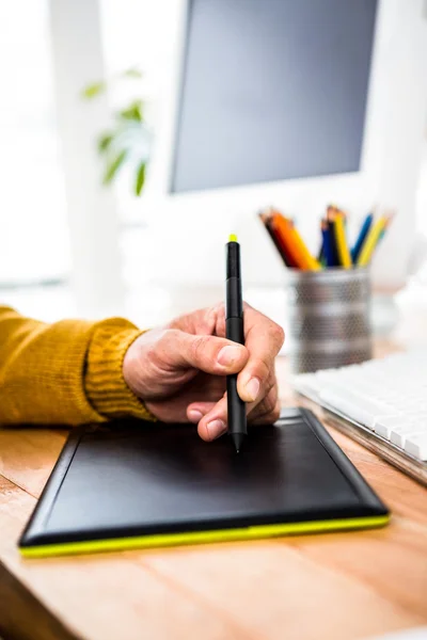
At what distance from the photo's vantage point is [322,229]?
27.2 inches

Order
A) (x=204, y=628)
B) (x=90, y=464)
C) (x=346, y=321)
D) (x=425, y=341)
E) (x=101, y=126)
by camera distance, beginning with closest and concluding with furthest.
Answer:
(x=204, y=628)
(x=90, y=464)
(x=346, y=321)
(x=425, y=341)
(x=101, y=126)

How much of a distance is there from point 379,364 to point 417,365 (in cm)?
4

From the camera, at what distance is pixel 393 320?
2.95 feet

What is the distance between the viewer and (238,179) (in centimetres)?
92

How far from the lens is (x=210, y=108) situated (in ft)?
3.12

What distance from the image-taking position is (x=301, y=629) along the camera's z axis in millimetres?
247

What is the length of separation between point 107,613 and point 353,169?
24.8 inches

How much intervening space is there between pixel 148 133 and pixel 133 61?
21.9 inches

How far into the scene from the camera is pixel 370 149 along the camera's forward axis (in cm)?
76

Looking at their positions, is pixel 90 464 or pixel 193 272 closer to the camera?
pixel 90 464

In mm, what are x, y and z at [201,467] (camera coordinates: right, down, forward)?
(-7, 90, 413)

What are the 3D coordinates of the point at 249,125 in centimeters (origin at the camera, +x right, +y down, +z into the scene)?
(5, -26, 89)

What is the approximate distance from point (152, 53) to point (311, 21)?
1.04m

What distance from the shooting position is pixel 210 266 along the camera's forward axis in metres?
0.96

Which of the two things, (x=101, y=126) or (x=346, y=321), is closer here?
(x=346, y=321)

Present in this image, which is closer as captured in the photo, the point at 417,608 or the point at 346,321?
the point at 417,608

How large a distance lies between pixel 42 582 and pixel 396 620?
0.15 meters

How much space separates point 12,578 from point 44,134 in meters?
1.72

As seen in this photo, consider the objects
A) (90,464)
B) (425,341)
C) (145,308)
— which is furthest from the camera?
(145,308)

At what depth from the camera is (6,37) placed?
177 cm

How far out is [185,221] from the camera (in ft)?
3.24

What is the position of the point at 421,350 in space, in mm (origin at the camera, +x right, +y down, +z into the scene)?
(196, 29, 642)
